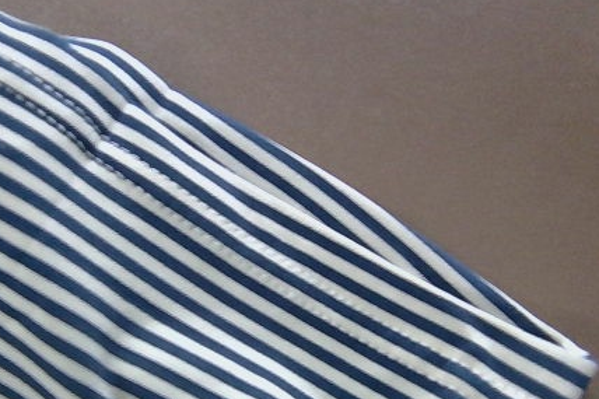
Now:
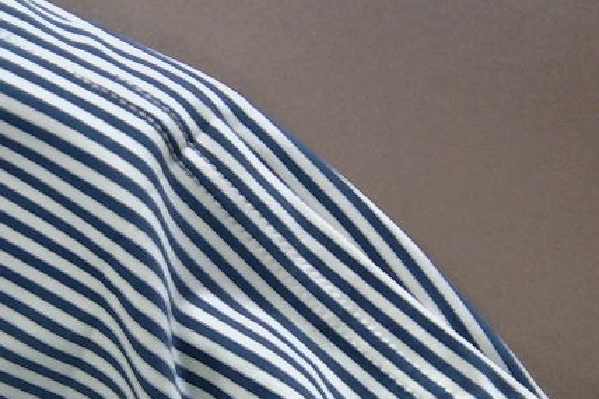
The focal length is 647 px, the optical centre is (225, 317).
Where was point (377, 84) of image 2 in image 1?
[306, 93]
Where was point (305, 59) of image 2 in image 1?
[229, 64]
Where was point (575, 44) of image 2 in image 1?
[518, 52]
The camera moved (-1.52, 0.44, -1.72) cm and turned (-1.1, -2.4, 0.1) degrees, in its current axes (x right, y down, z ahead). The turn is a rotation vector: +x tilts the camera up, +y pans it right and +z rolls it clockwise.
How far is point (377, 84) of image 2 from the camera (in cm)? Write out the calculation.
Match in image 1: (306, 93)
Lens distortion: small
With the camera's turn undone = (306, 93) rotated by (1.1, 2.4, -0.1) degrees = (334, 77)
Shift in x = 334 − 377 = -43 px
Pixels from centre = 334 − 225 = 109 px
Depth = (focal length × move right − pixels from centre × move ahead) ÷ shift = (647 × (-1.52) − 109 × (-1.72)) ÷ (-43) = (-983.44 − (-187.48)) ÷ (-43) = -795.96 ÷ (-43) = 18.5 cm
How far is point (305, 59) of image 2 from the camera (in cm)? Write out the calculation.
Match in image 1: (229, 64)
Lens distortion: small
With the camera's turn undone = (229, 64) rotated by (1.1, 2.4, -0.1) degrees = (256, 49)
Shift in x = 256 − 305 = -49 px
Pixels from centre = 256 − 225 = 31 px
Depth = (focal length × move right − pixels from centre × move ahead) ÷ shift = (647 × (-1.52) − 31 × (-1.72)) ÷ (-49) = (-983.44 − (-53.32)) ÷ (-49) = -930.12 ÷ (-49) = 19.0 cm
